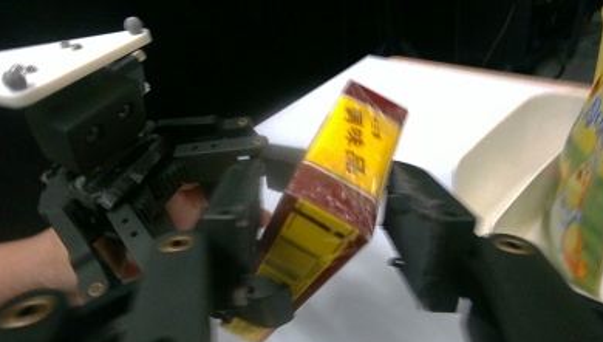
For this image, determine the depth of the carton located at [334, 191].
A. 145 mm B. 80 mm C. 45 mm
-> B.
Depth estimate for the spot at pixel [548, 23], please.
A. 324 mm B. 1521 mm C. 908 mm D. 542 mm
-> B.
In this picture, how far from the camera is the spot at pixel [241, 256]?
A. 36 mm B. 268 mm C. 70 mm D. 137 mm
-> C.
ok so the spot at pixel [410, 81] and the spot at pixel [115, 79], which one is further away from the camera in this shot
A. the spot at pixel [410, 81] B. the spot at pixel [115, 79]
-> A.
